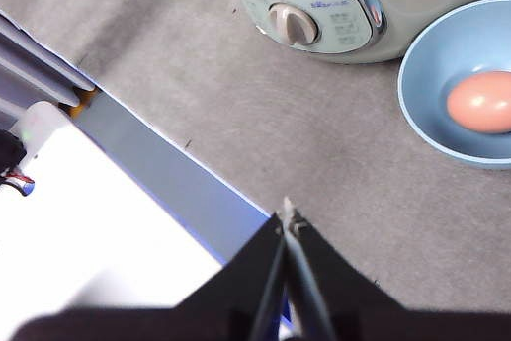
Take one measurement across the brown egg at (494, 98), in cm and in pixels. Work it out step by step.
Physical span ≈ 4.1 cm
Edges: (494, 71), (494, 132)
Span in the image = 132 - 71 = 61 px
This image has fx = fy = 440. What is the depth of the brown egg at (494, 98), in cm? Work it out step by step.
Distance = focal length * physical span / span in the image = 440 * 4.1 / 61 = 29.6 cm
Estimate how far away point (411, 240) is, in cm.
31.3
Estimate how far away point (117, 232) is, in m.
0.415
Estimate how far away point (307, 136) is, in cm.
38.1
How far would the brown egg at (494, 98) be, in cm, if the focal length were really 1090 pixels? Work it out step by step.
Distance = focal length * physical span / span in the image = 1090 * 4.1 / 61 = 73.3 cm
